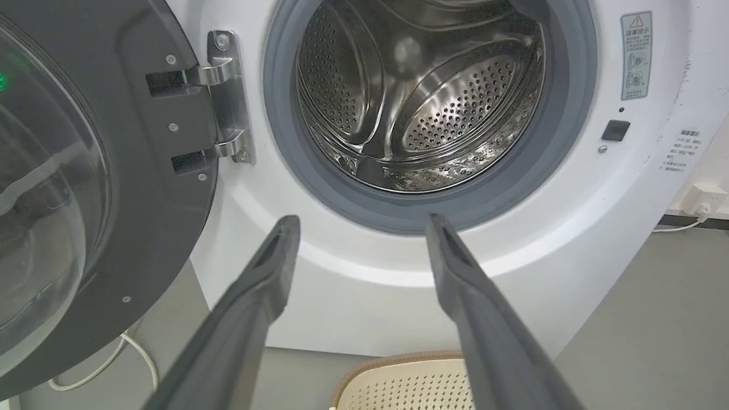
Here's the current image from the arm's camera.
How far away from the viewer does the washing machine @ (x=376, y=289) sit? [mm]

Somewhere near 463 millimetres.

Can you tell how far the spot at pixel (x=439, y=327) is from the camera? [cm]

Estimated at 50.2 centimetres.

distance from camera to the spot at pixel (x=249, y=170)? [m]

Depth: 0.386 metres.

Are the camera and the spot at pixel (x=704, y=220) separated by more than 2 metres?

No.

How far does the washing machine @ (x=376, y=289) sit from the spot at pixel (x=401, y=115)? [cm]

Around 41.5 centimetres.

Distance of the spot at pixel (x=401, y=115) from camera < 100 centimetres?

Yes.

